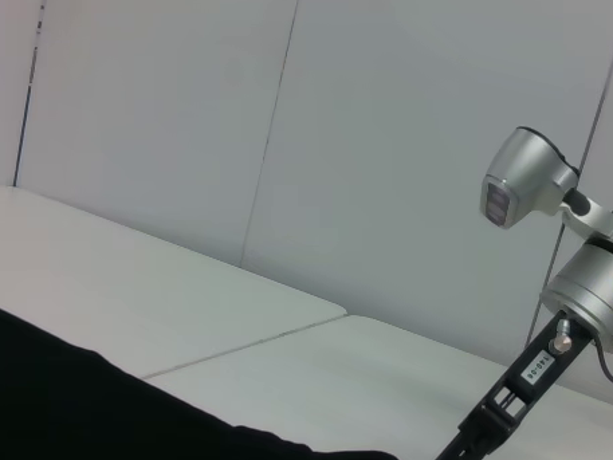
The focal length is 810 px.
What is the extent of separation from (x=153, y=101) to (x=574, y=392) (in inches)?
23.51

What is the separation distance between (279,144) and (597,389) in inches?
17.25

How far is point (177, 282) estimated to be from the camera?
878 mm

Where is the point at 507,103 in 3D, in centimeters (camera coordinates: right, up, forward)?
(20.7, 13.0, 85.1)

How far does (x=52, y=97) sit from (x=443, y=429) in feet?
2.307

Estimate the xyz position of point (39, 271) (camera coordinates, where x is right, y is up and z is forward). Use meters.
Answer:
(-0.260, -0.041, 0.797)

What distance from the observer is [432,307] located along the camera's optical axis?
905 mm

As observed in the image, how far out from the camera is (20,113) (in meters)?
1.085

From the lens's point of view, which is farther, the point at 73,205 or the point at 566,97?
the point at 73,205

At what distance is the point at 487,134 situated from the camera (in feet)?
2.828

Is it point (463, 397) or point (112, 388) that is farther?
point (463, 397)

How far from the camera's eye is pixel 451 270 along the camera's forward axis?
892 mm

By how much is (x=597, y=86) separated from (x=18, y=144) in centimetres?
72.8

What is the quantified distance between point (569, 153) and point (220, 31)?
423 millimetres

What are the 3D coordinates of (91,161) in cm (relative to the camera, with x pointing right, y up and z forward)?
(-28.1, 8.9, 107.1)

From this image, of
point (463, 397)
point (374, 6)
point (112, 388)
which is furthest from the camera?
point (374, 6)

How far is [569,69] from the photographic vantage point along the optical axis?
32.42 inches

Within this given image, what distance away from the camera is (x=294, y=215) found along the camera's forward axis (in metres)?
0.964

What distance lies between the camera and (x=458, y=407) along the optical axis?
70.8 cm

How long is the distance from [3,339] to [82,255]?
27.8cm

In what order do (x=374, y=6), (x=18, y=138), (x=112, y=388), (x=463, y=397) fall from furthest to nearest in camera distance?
(x=18, y=138)
(x=374, y=6)
(x=463, y=397)
(x=112, y=388)

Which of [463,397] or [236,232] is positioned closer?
[463,397]

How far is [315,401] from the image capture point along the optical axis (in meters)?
0.645
